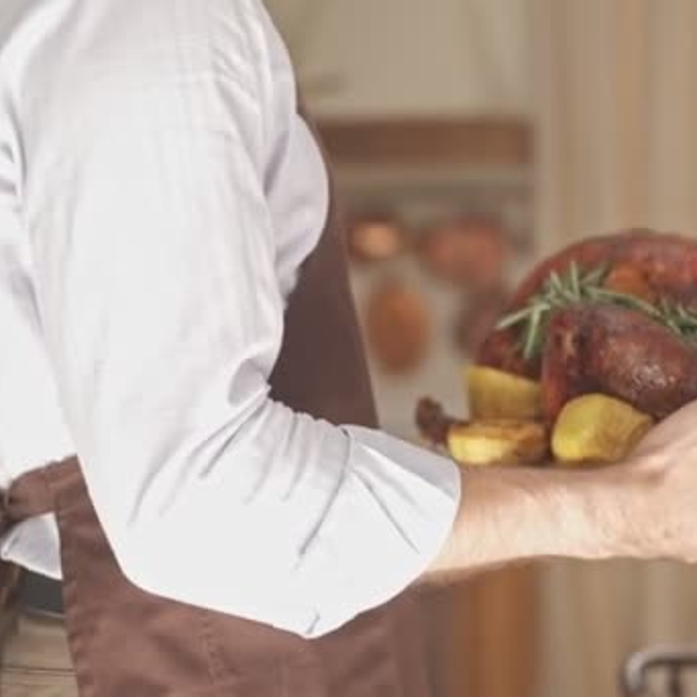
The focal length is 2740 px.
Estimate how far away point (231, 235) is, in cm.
169.4
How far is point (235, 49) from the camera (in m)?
1.719
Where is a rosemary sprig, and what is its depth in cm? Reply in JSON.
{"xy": [673, 318], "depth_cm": 193.2}
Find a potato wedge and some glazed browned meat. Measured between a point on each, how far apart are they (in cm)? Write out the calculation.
Potato wedge: pixel (498, 443), depth: about 189.8 cm
Glazed browned meat: pixel (677, 361), depth: about 183.3 cm
Gap in the image plane: about 12.8 cm
Depth gap = 189.8 - 183.3 = 6.5 cm
Total distance = sqrt(gap in the image plane^2 + depth gap^2) = sqrt(12.8^2 + 6.5^2) = 14.4 cm
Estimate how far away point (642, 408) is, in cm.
183.7
